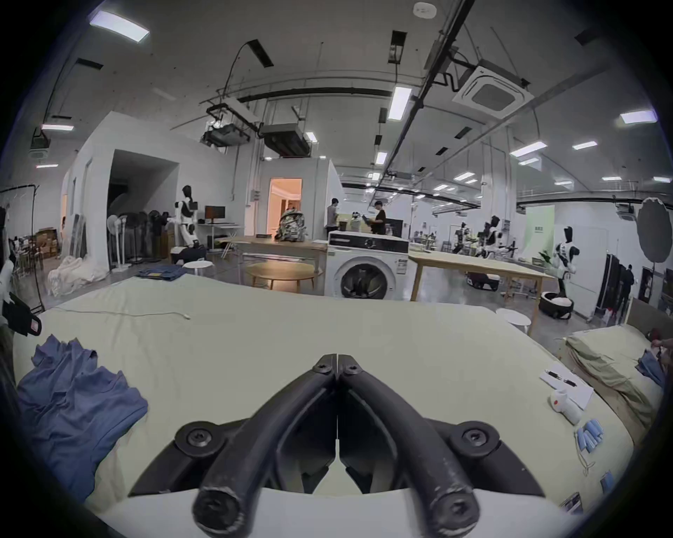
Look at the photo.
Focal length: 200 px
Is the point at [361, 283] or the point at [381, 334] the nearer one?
The point at [381, 334].

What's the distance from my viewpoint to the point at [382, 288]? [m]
1.48 m.

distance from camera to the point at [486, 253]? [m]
3.41 m.

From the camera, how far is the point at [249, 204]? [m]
5.79 m.

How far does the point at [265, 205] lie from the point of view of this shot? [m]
6.29 m.

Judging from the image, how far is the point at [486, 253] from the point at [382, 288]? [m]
3.44 m.

